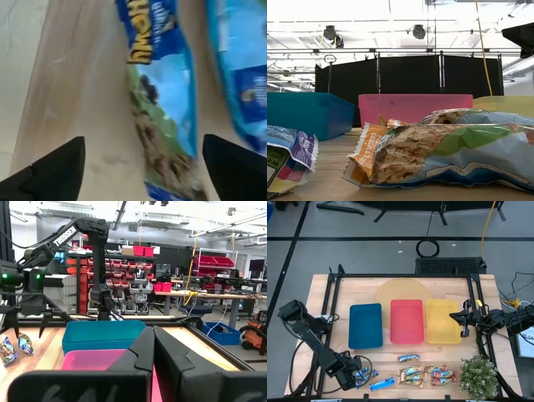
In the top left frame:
| the granola bars at (166, 107) position wrt fingertips | 1 centimeter to the right; 2 centimeters up; 0 centimeters back |
